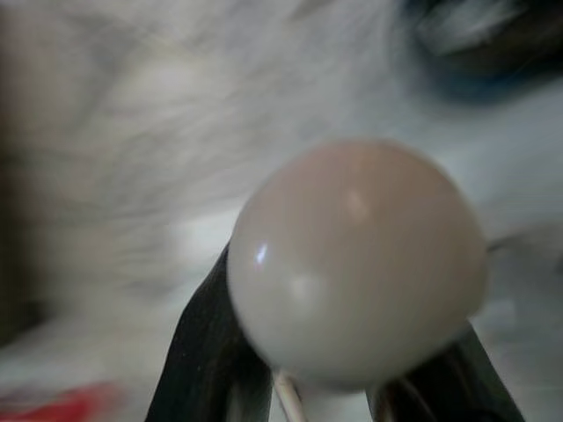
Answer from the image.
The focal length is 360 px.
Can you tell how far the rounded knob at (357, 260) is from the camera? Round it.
The rounded knob at (357, 260) sits about 0.07 m away.

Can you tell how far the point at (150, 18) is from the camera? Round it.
The point at (150, 18) sits about 0.84 m away.

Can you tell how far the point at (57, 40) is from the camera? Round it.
The point at (57, 40) sits about 0.91 m away.

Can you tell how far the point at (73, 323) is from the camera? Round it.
The point at (73, 323) sits about 0.92 m away.

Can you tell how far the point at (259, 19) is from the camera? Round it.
The point at (259, 19) sits about 0.80 m away.

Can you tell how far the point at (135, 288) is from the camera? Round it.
The point at (135, 288) sits about 0.87 m away.

